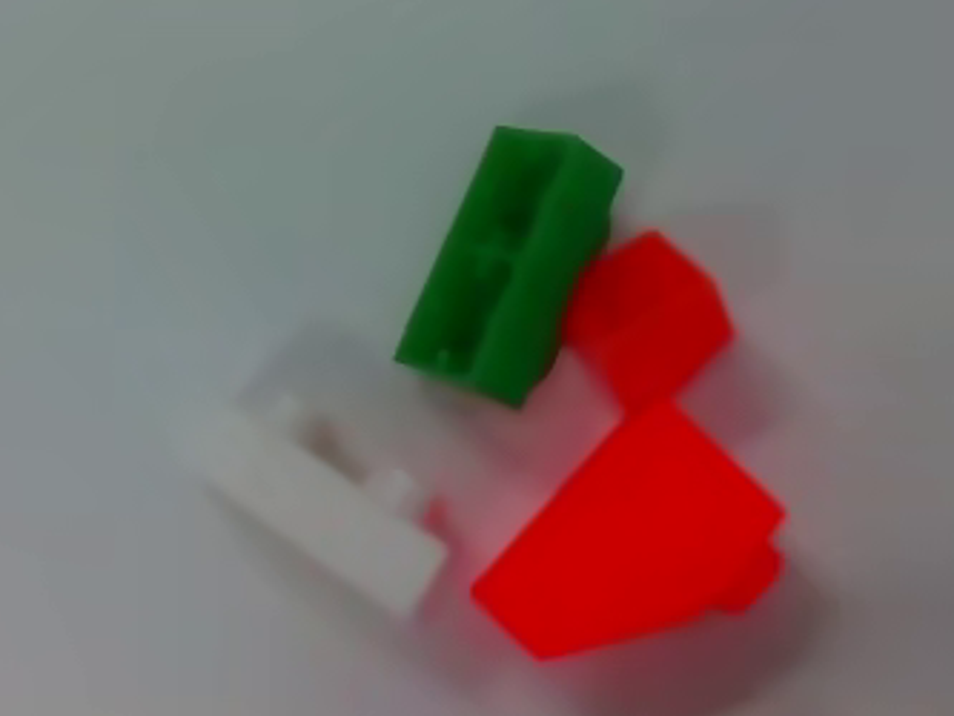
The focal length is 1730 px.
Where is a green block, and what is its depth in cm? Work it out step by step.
Location: (505, 259)
Edge pixels: (459, 386), (572, 135)
Span in pixels = sqrt((572 - 459)^2 + (386 - 135)^2) = 275 px
Real span: about 3.2 cm
Distance from the camera = focal length * real span / span in pixels = 1730 * 3.2 / 275 = 20.1 cm
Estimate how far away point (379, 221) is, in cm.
21.8
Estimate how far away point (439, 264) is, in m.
0.210
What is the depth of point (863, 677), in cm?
20.6
